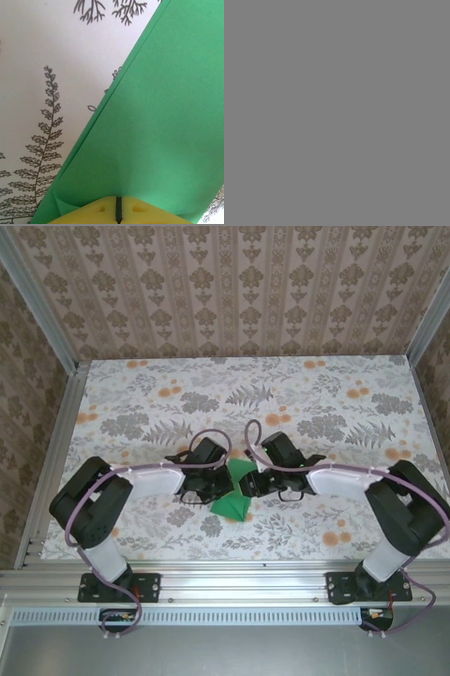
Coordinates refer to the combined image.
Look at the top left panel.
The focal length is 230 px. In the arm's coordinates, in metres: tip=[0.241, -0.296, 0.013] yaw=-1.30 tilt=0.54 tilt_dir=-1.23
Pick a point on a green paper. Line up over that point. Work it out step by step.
Green paper: at (190, 111)
Going straight down, the gripper lands at: (116, 205)
Offset right in the picture ≈ 0.034 m
Offset up in the picture ≈ 0.034 m
Picture right, in the arm's axes = (cos(yaw), sin(yaw)) = (cos(-1.30), sin(-1.30)) = (0.267, -0.964)
Picture up, in the arm's axes = (-sin(yaw), cos(yaw)) = (0.964, 0.267)
Move = offset right · picture right + offset up · picture up = 0.034 · (0.267, -0.964) + 0.034 · (0.964, 0.267) = (0.042, -0.024) m
Goal = tip + move = (0.241, -0.296) + (0.042, -0.024) = (0.283, -0.320) m
Length of the move = √(0.042² + (-0.024)²) = 0.048 m
Lined up already (within 0.02 m)? 0.048 ≥ 0.02, so no
